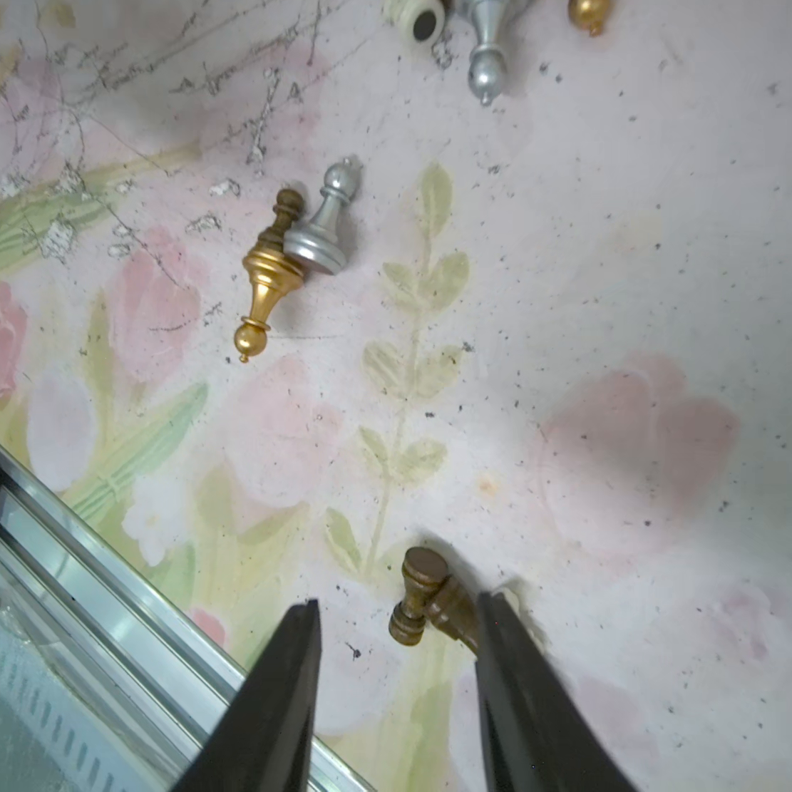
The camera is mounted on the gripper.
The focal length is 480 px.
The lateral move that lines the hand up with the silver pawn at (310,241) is 3 cm to the left.
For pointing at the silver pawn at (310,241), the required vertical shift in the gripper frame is up.
